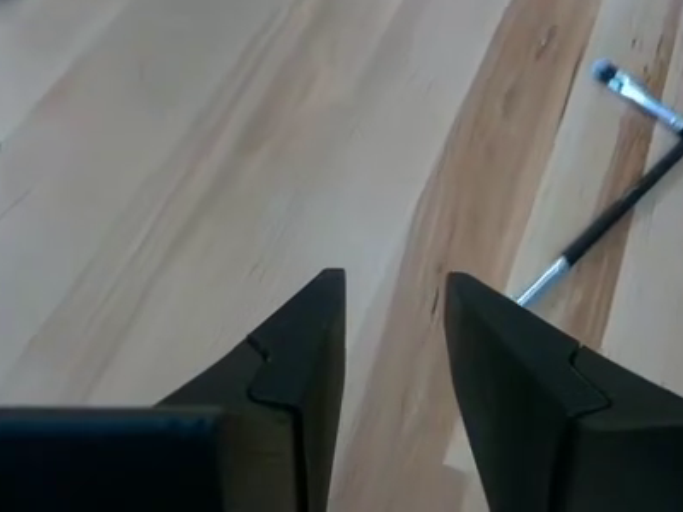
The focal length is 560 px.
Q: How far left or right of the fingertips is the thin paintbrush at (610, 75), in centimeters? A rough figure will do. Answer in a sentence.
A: The lateral shift required before the jaws line up with the thin paintbrush at (610, 75) is 11 cm to the right.
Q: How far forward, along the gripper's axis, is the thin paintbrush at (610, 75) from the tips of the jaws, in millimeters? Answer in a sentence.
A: For the fingertips to be even with the thin paintbrush at (610, 75), the arm must advance 169 mm.
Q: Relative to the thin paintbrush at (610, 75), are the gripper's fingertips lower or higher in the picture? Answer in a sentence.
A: In the picture, the gripper's fingertips appear lower than the thin paintbrush at (610, 75).
